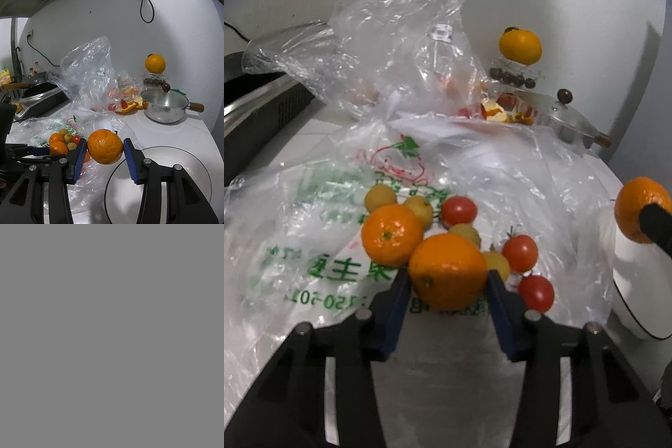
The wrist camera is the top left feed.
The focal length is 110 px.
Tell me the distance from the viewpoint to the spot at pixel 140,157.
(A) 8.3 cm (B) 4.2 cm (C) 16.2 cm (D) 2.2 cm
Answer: (A) 8.3 cm
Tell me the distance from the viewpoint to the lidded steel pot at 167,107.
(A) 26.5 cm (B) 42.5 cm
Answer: (A) 26.5 cm
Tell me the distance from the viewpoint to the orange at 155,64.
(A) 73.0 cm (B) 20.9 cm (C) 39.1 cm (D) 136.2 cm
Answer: (C) 39.1 cm
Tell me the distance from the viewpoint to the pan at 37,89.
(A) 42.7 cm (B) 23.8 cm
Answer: (A) 42.7 cm
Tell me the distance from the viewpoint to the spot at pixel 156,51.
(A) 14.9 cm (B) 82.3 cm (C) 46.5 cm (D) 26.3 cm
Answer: (C) 46.5 cm
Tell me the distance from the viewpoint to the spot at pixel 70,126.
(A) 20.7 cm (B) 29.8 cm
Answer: (B) 29.8 cm
